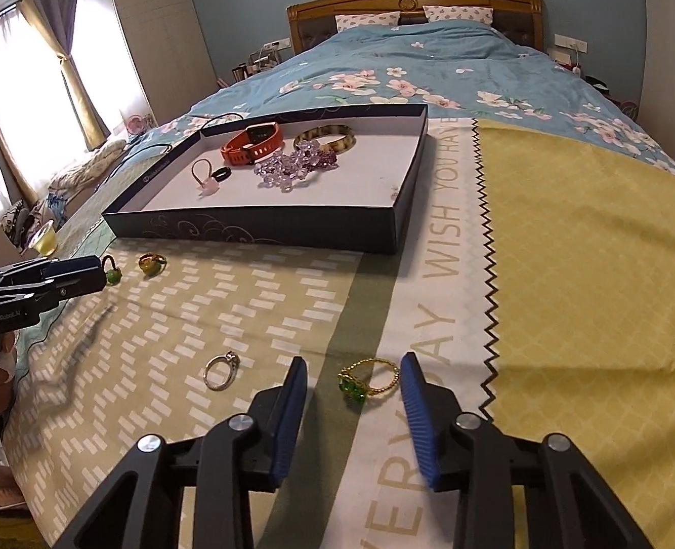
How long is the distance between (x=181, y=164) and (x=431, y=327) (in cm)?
36.5

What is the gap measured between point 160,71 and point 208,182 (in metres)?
2.603

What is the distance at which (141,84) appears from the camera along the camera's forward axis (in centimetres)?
173.6

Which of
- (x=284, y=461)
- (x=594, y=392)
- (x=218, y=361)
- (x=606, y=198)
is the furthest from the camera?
(x=606, y=198)

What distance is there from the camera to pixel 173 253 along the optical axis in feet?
0.740

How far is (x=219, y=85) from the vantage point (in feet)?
8.011

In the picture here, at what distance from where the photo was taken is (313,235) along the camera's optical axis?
18.3 cm

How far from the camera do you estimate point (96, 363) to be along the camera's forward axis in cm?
16.1

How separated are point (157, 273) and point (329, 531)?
0.208 meters

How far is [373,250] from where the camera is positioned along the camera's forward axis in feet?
0.582

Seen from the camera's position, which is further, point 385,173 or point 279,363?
point 385,173

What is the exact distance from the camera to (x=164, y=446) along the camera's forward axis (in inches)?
2.53

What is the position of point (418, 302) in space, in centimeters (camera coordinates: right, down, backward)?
(4.0, 1.3, -14.9)

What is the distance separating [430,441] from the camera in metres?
0.070

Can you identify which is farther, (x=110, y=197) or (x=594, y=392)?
(x=110, y=197)

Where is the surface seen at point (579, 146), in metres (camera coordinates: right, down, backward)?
(0.239, -0.133, -0.222)

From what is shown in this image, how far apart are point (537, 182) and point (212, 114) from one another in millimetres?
1132

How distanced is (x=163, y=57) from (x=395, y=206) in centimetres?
284.6

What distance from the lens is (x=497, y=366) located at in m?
0.115

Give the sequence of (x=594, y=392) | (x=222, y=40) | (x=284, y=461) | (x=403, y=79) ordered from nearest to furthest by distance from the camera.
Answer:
(x=284, y=461) < (x=594, y=392) < (x=403, y=79) < (x=222, y=40)

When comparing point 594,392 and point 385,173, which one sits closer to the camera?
point 594,392

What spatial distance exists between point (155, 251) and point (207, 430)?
17.4cm

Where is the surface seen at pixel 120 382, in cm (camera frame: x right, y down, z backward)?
(-13.4, 6.4, -14.8)
